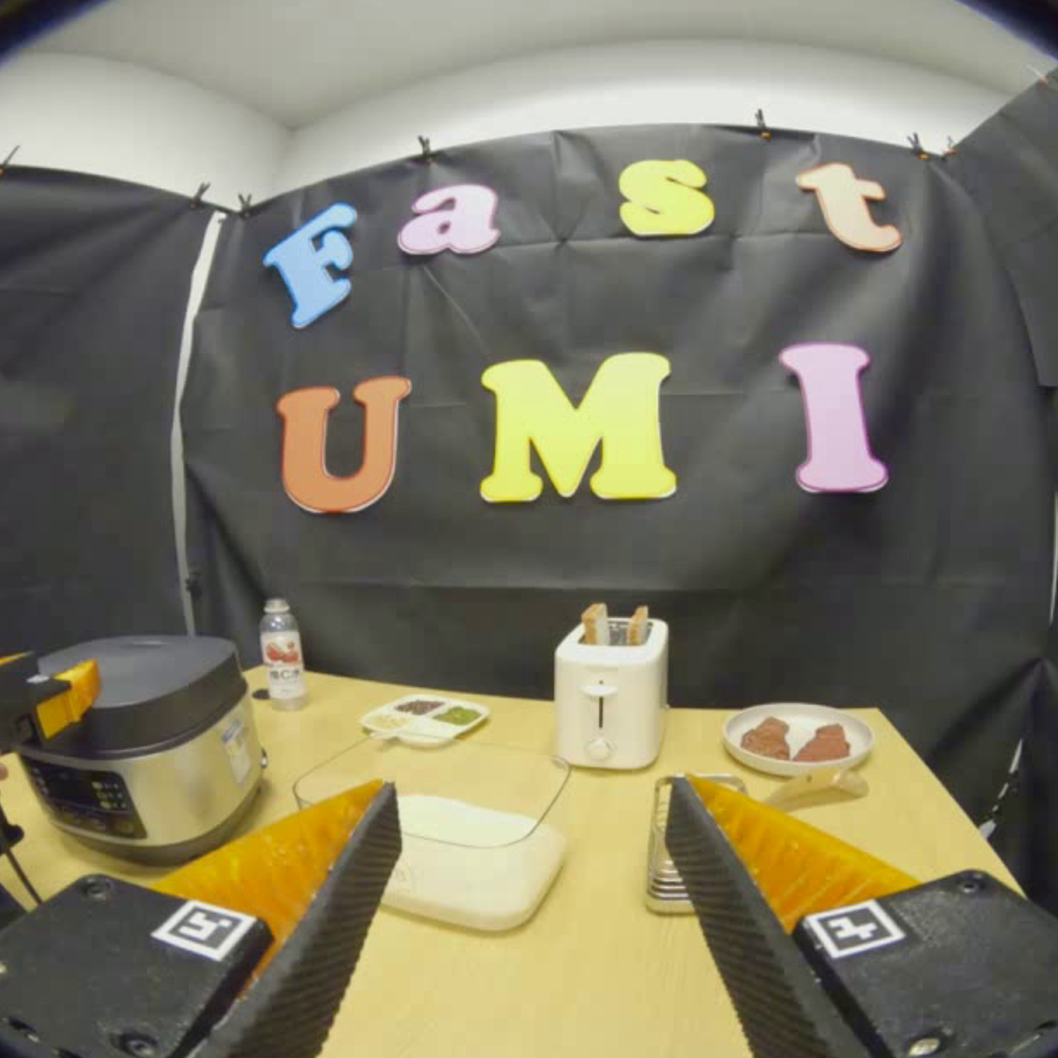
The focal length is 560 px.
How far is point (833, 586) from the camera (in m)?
0.852
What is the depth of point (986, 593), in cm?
75.3
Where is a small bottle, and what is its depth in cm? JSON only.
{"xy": [279, 627], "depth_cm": 82.6}
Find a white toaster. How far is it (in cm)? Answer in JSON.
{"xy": [610, 676], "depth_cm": 62.8}
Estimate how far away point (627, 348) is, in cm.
94.2
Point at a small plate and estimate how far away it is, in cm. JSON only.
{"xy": [802, 714], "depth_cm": 71.6}
